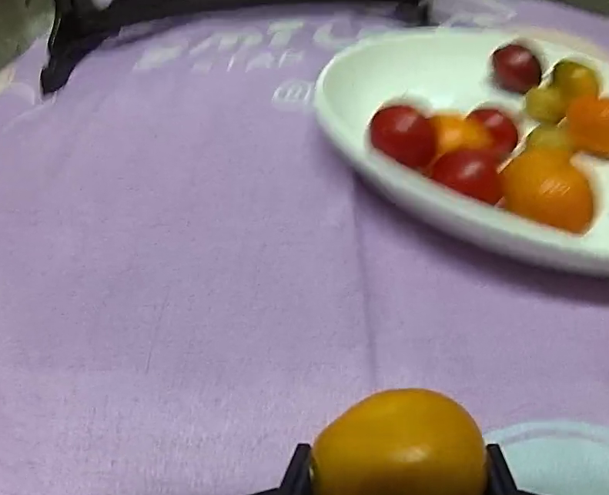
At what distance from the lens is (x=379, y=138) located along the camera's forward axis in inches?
7.27

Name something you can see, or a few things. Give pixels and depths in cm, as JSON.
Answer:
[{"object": "yellow-orange kumquat", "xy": [400, 474], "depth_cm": 8.9}]

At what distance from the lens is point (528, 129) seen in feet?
0.872

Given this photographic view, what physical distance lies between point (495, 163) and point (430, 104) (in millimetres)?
128

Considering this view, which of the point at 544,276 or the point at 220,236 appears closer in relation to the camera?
the point at 544,276

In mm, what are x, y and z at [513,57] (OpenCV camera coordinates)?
(134, -137, 285)

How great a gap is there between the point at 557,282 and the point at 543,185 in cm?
4.3

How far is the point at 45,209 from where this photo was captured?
235mm

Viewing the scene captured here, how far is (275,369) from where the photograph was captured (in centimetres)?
15.7

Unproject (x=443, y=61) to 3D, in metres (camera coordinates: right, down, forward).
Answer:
(0.093, -0.138, 0.314)

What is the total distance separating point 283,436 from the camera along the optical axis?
0.140 meters

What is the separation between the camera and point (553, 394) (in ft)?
0.465

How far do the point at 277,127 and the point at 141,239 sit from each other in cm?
10.6

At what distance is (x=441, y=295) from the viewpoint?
0.176m

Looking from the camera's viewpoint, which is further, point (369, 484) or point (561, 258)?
point (561, 258)

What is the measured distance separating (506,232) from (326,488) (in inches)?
4.27

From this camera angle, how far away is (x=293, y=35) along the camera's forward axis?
1.264ft
